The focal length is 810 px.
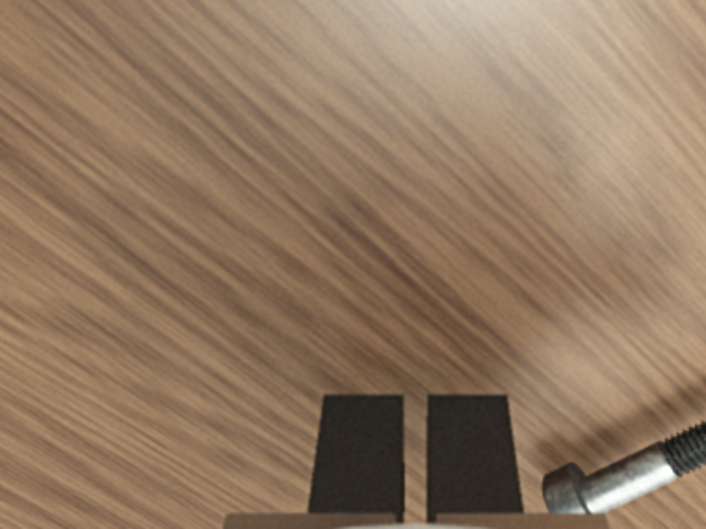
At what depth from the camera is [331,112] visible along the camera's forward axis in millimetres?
130

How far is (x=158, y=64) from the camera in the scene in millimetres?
128

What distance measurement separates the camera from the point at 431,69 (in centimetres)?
12.5

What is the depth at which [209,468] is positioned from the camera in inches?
6.75

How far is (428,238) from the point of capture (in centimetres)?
14.0

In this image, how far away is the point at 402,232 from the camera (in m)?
0.140

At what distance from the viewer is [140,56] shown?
0.127m

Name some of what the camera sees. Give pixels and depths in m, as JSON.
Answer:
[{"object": "bolt", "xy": [666, 457], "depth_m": 0.150}]

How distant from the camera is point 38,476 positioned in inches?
6.90

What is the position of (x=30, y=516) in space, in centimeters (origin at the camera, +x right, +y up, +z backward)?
(-6.9, -5.5, -18.2)
